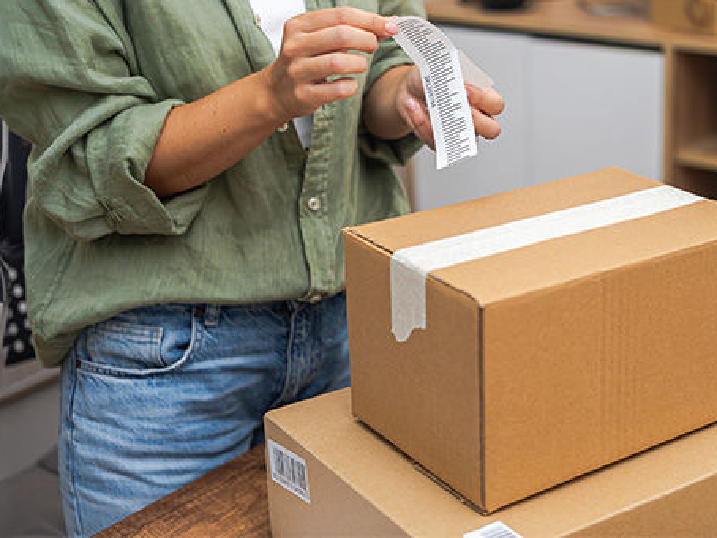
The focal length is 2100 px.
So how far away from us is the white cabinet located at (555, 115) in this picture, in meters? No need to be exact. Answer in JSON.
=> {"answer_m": 3.55}
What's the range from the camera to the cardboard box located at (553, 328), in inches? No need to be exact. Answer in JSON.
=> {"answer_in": 60}
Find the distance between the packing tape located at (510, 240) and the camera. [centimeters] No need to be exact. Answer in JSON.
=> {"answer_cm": 159}
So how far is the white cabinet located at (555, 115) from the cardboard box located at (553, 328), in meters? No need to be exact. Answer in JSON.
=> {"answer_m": 2.11}
